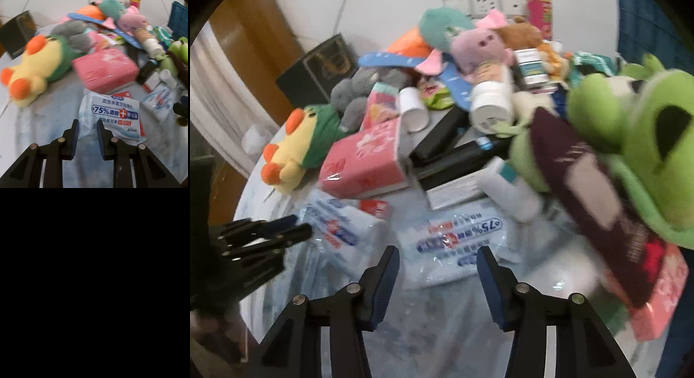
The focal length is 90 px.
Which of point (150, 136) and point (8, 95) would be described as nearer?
point (150, 136)

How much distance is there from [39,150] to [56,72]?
0.445 feet

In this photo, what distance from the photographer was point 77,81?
0.210 meters

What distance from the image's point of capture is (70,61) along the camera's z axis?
17.5 cm

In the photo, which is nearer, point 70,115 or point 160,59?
point 70,115

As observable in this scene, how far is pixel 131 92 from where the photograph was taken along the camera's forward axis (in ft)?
0.652

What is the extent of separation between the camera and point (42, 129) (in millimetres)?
159

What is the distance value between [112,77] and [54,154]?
0.142 metres

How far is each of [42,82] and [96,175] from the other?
200 millimetres

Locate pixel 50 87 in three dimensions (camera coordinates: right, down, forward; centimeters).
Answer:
(-10.2, -1.7, 20.3)

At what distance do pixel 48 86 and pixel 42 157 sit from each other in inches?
6.93

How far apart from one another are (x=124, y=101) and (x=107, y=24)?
26.0cm

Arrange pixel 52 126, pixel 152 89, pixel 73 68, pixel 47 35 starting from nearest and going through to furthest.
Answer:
pixel 52 126, pixel 152 89, pixel 73 68, pixel 47 35

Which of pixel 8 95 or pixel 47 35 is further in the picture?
pixel 47 35

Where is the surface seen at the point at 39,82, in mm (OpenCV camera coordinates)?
(-96, -21, 141)

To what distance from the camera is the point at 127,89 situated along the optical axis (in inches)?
7.95

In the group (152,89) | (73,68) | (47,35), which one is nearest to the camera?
(152,89)

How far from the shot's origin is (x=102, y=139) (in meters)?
0.081

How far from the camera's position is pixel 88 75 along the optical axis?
0.155 m

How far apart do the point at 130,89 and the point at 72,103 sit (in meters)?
0.133

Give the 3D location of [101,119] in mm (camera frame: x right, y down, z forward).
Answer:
(10, 35, 123)

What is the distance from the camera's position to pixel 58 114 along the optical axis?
0.572 feet

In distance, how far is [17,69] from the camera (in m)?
0.132
